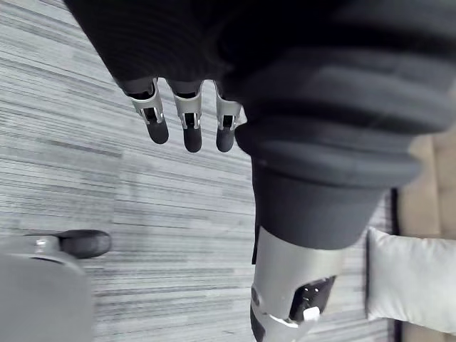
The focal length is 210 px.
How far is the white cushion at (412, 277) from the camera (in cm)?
93.0
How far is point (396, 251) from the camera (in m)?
1.029
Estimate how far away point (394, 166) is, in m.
0.055
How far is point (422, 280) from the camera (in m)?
0.915
